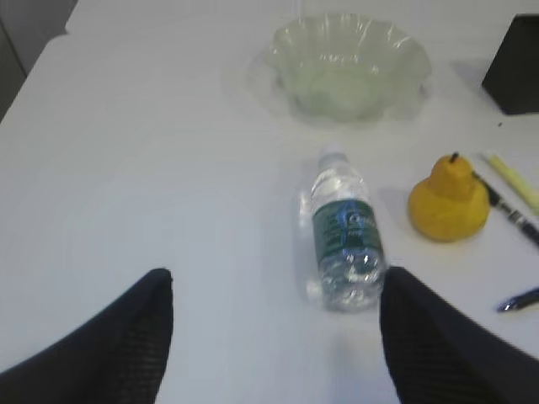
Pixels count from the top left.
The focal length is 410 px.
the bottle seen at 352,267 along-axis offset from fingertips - 19 centimeters
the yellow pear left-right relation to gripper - Right
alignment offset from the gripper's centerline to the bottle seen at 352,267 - Right by 6 centimeters, down by 11 centimeters
